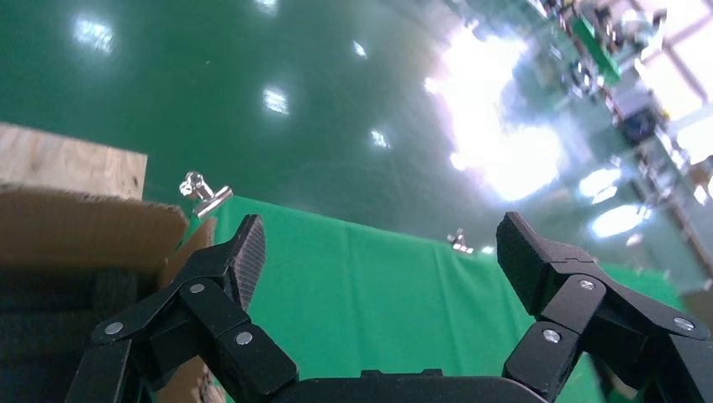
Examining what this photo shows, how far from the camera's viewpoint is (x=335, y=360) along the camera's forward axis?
57.2 centimetres
